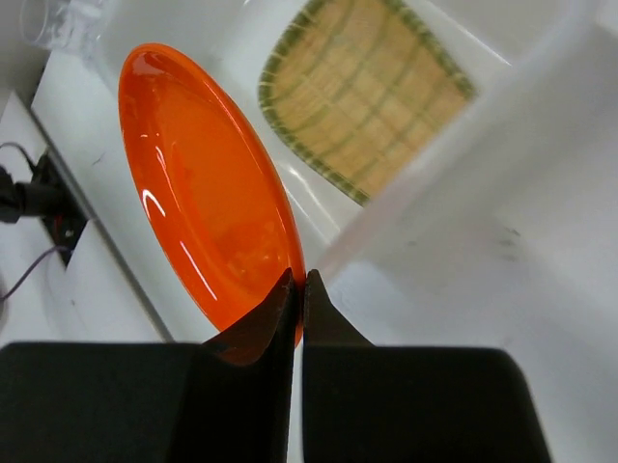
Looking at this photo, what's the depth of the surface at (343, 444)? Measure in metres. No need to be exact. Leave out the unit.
0.03

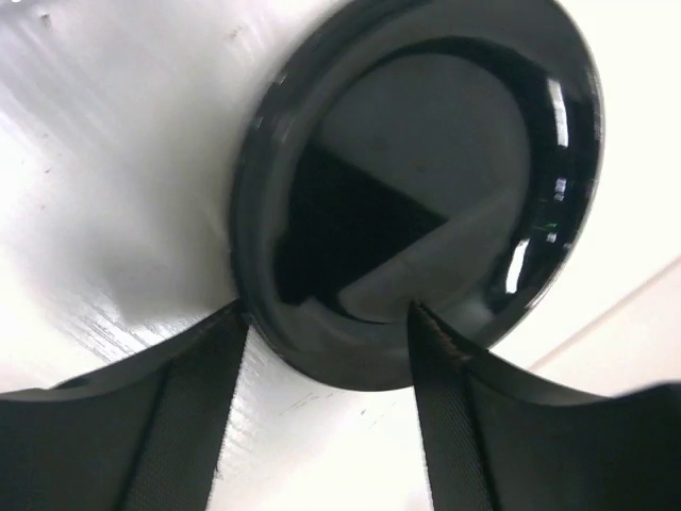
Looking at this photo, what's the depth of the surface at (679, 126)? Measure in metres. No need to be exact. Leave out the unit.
0.20

